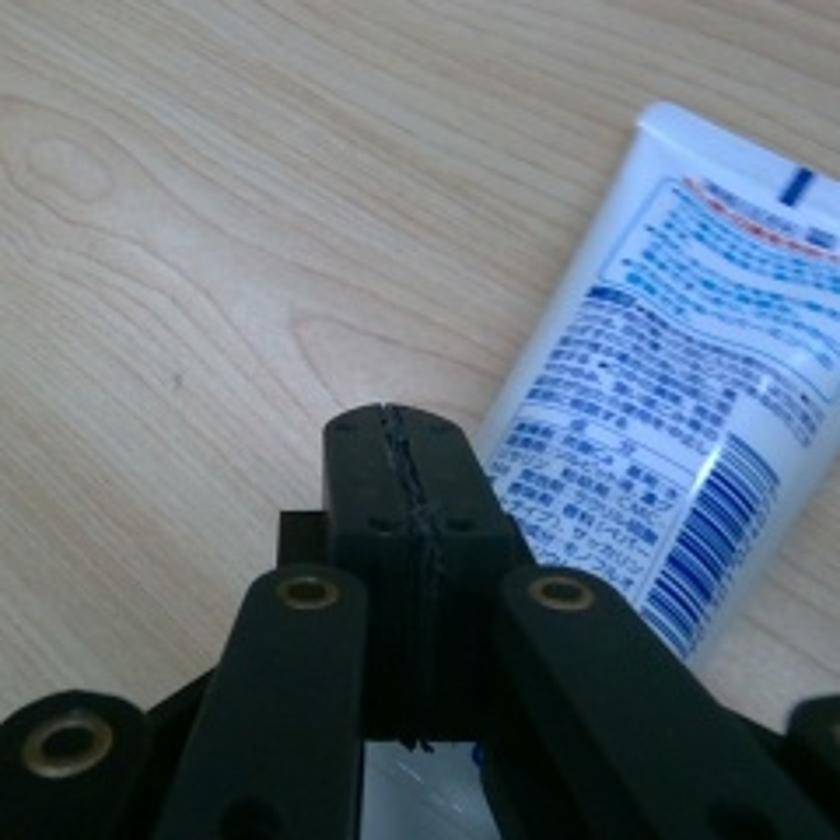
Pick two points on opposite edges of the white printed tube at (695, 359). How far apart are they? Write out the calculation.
True size ≈ 5.3 cm
Endpoints: (569, 277), (835, 452)
Size in the image = √((835 - 569)² + (452 - 277)²) = 318 px
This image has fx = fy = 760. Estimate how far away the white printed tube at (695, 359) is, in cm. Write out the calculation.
Distance from the camera = focal length · true size / size in the image = 760 · 5.3 / 318 = 12.7 cm
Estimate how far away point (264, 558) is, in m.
0.137
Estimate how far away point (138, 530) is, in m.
0.142
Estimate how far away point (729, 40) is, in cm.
15.8
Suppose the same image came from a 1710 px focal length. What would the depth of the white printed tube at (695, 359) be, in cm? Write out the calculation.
Distance from the camera = focal length · true size / size in the image = 1710 · 5.3 / 318 = 28.5 cm
